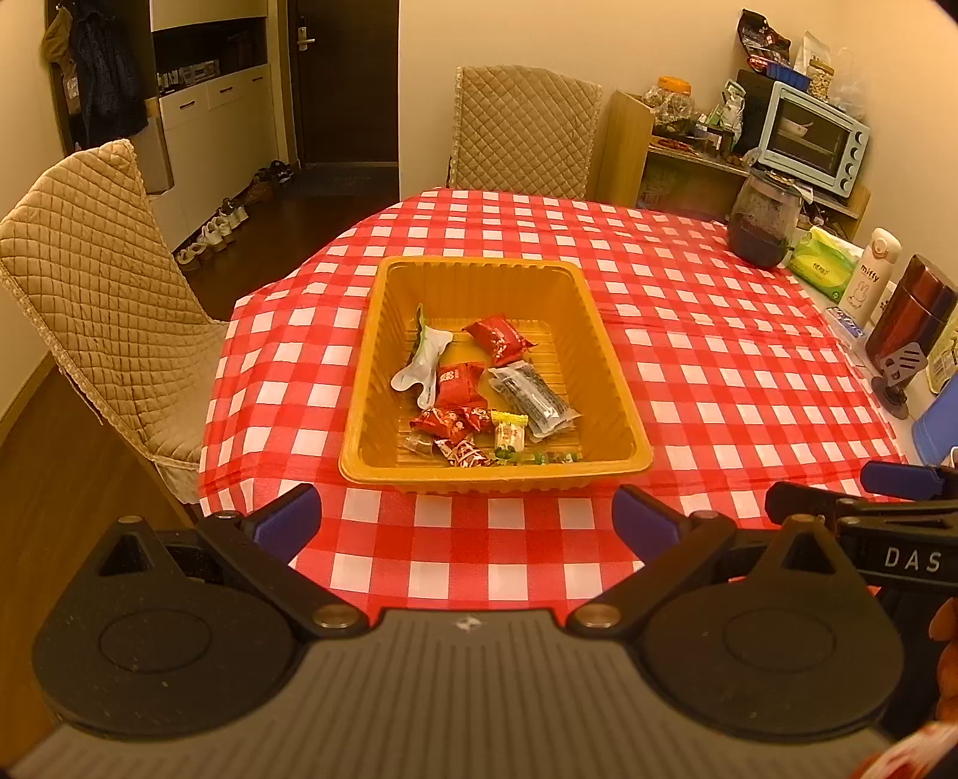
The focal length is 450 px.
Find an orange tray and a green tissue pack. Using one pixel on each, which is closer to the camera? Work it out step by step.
Orange tray: pixel (543, 298), depth ≈ 48.3 cm
Green tissue pack: pixel (826, 260), depth ≈ 62.0 cm
Comparison: 48.3 < 62.0
Answer: orange tray
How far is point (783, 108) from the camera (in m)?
0.924
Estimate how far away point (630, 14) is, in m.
1.030
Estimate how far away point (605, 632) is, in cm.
5.6
